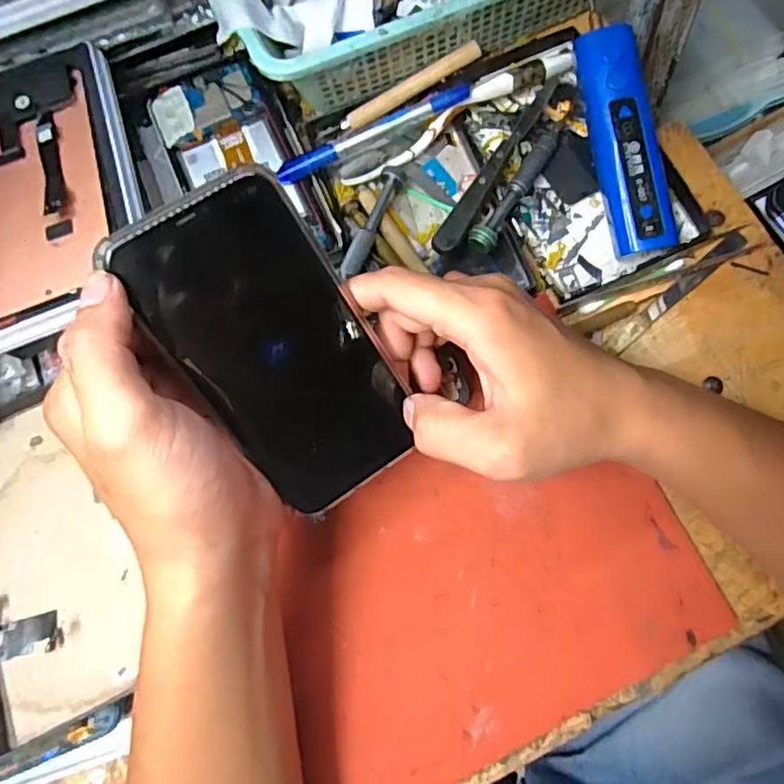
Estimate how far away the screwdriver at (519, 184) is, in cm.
37.9
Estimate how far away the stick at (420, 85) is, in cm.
41.3
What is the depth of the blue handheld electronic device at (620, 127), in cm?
34.9
